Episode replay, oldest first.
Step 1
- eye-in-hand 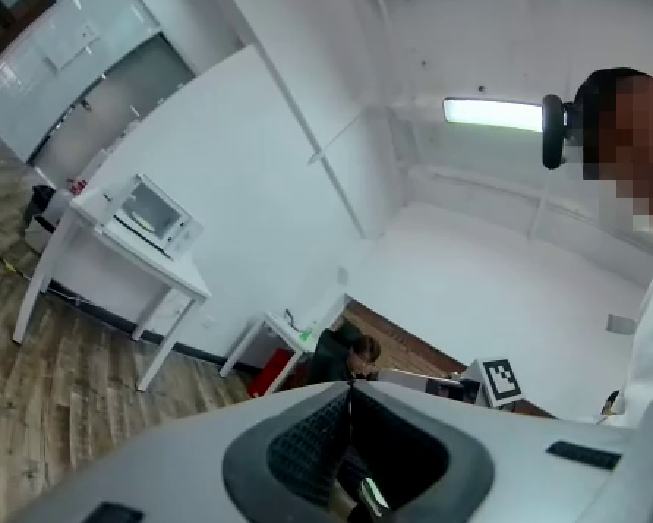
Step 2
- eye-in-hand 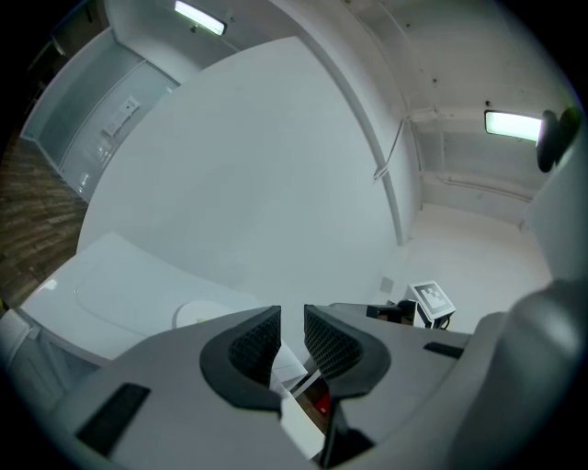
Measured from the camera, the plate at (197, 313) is 0.2 m away.
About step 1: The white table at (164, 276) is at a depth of 1.0 m.
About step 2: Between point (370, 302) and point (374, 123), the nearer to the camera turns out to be point (374, 123).
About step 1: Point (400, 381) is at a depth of 0.2 m.
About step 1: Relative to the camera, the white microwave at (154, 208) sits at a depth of 1.1 m.
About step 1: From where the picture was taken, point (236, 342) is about 2.1 m away.
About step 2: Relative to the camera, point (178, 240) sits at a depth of 0.4 m.
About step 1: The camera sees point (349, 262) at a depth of 2.7 m.
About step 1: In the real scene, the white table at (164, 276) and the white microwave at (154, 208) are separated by 0.4 m, point to point.
